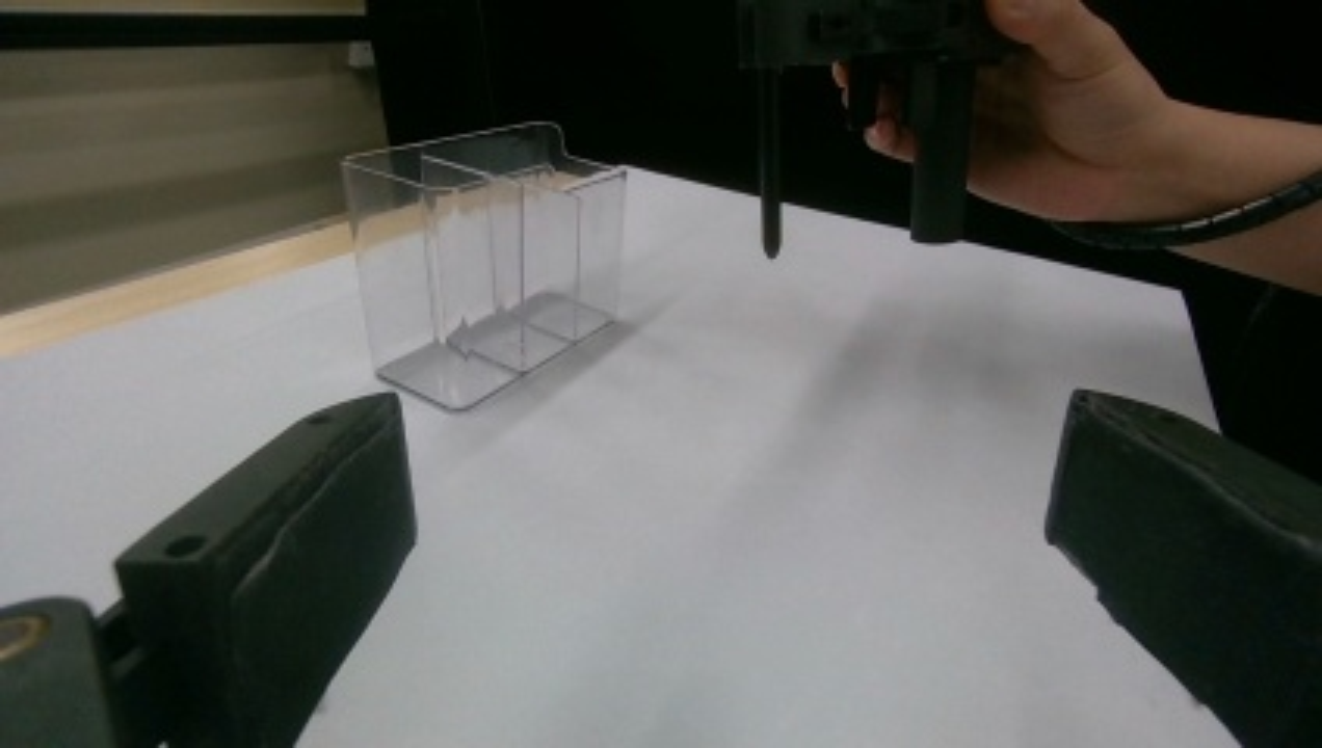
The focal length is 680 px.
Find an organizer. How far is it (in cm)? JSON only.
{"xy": [484, 213], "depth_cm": 26.8}
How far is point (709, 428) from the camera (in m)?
0.306
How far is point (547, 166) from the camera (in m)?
0.363
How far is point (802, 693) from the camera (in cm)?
19.5
